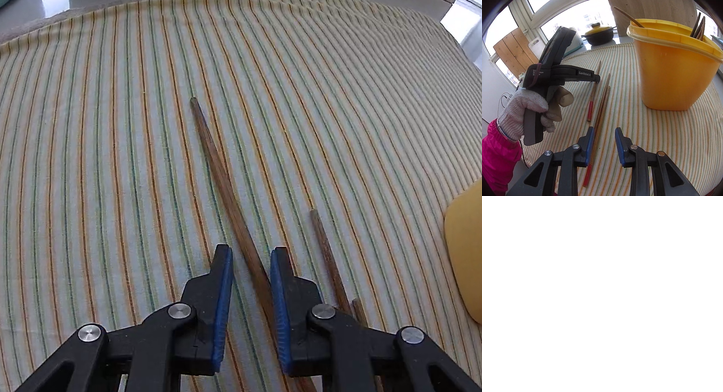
What's the 3D distance the striped cloth at (57, 165) to the point at (294, 199)?

12.4 cm

Check: the striped cloth at (57, 165) nearer than 18 cm to camera? Reply YES or NO.

YES

The point at (215, 282) and the point at (150, 197): how much farther off is the second one?

3.7 cm

Is the point at (320, 380) more than 7.1 cm from where the picture was taken? Reply YES or NO.

YES

Is the point at (360, 134) farther from the camera than the point at (294, 199), or is it the other way around?

The point at (360, 134)

